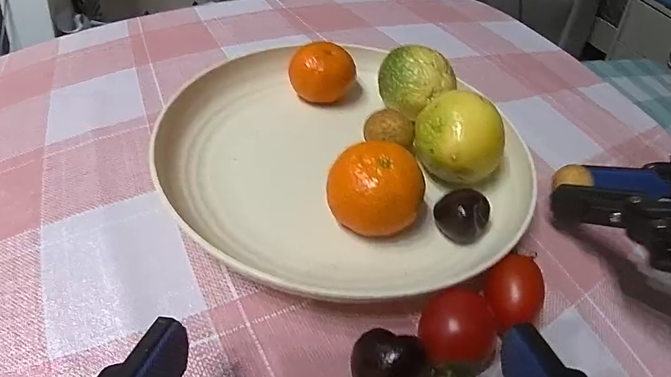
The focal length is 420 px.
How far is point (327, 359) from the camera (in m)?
0.150
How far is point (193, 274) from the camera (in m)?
0.169
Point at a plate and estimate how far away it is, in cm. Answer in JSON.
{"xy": [243, 156], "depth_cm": 21.8}
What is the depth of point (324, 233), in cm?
18.9
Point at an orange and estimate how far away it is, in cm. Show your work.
Location: (373, 183)
Edge pixels: (326, 188), (425, 188)
Apparent size = 425 - 326 = 99 px
Actual size: about 4.2 cm
Distance from the camera = focal length * actual size / apparent size = 420 * 4.2 / 99 = 17.8 cm
